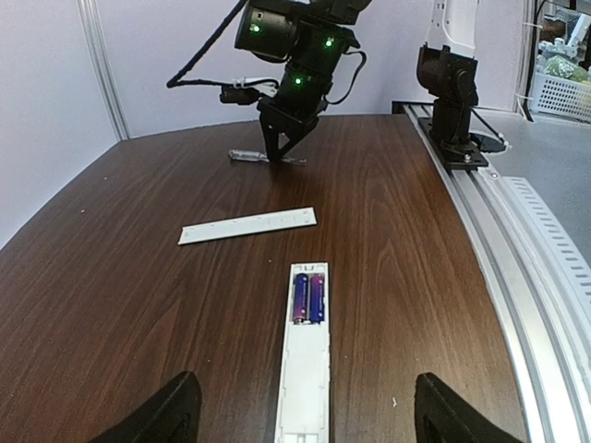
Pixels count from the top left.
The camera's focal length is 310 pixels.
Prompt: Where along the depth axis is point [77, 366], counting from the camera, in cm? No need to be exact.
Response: Point [77, 366] sits about 20 cm away.

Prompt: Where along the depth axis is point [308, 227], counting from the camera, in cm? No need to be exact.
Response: Point [308, 227] sits about 32 cm away.

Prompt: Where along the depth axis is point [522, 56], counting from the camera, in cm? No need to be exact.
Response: Point [522, 56] sits about 50 cm away.

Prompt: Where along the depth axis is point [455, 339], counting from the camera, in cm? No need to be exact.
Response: Point [455, 339] sits about 20 cm away.

